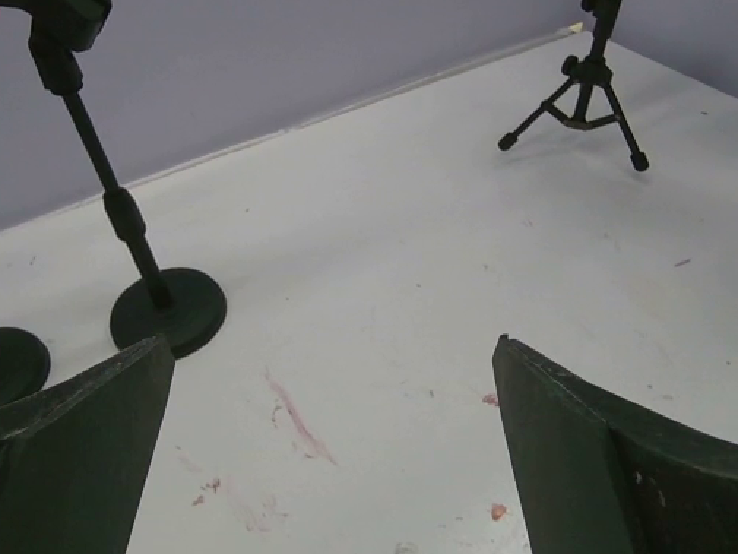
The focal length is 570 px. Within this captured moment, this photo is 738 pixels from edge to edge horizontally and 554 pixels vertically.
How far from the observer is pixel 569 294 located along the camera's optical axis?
1.784 ft

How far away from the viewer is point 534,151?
0.708 meters

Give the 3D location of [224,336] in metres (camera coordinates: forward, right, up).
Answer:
(0.530, -0.135, -0.056)

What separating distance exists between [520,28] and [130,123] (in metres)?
0.614

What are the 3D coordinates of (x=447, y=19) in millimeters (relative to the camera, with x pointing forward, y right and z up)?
(828, 114, 371)

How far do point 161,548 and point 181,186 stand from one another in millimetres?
437

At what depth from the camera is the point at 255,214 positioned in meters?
0.653

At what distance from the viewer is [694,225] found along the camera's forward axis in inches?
23.66

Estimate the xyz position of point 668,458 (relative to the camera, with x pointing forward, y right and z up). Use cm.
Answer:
(7.3, 3.8, -2.3)

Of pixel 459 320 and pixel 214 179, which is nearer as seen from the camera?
pixel 459 320

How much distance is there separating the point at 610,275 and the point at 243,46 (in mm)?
495

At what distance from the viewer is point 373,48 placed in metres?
0.791

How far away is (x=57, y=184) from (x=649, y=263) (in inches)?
26.08

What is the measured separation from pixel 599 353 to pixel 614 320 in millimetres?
42

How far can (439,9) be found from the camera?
81.0cm

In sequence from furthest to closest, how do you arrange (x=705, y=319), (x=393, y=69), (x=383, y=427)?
(x=393, y=69) → (x=705, y=319) → (x=383, y=427)

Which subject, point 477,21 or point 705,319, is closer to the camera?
point 705,319

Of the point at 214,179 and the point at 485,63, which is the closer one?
the point at 214,179

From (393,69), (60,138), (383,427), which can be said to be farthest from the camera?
(393,69)

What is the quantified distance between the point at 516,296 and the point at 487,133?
11.14 inches

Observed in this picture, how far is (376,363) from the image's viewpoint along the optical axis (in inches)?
19.72

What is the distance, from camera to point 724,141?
70.2 cm

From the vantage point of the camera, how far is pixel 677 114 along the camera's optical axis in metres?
0.750
